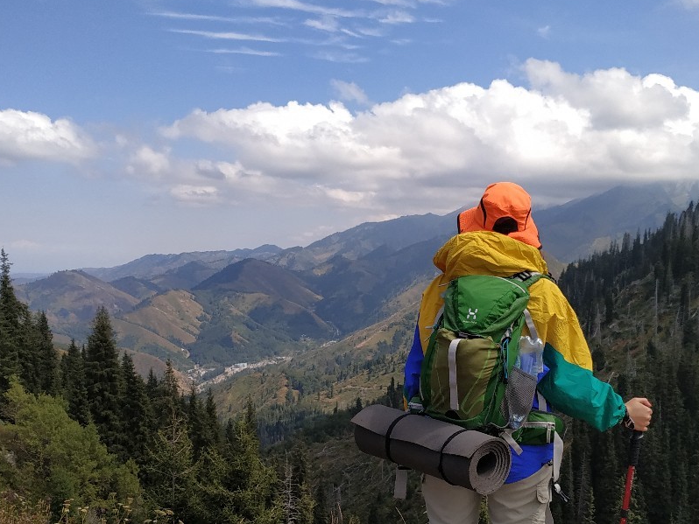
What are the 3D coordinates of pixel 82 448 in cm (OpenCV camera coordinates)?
(-1498, 1066, 3378)

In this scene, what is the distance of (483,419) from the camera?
385 cm

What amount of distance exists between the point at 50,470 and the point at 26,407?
4.26 metres

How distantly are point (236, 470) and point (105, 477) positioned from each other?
14700mm

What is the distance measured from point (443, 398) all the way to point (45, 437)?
117 ft

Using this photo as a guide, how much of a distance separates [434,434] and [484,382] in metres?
0.48

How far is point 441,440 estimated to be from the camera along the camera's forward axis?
3.71m

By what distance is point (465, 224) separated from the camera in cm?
457

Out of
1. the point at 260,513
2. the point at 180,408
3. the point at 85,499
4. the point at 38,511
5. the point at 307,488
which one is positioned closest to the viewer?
the point at 38,511

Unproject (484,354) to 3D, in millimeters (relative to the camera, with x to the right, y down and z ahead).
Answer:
(896, 619, 3813)

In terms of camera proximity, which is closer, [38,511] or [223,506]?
[38,511]

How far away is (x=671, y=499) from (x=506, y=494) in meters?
74.9

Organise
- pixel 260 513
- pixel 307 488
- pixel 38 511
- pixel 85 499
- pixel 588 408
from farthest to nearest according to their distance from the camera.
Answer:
pixel 307 488 → pixel 85 499 → pixel 260 513 → pixel 38 511 → pixel 588 408

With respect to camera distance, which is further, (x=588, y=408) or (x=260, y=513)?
(x=260, y=513)

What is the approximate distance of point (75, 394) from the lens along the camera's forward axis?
4613 cm

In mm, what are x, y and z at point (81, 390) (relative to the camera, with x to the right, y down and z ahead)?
(-19397, 9549, 43972)

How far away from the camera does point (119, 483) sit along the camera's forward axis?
35116 millimetres

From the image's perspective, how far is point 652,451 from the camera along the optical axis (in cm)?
6735

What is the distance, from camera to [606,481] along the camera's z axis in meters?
61.6

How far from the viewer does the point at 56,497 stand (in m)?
30.8

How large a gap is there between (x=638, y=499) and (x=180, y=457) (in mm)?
46737

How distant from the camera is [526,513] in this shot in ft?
12.8
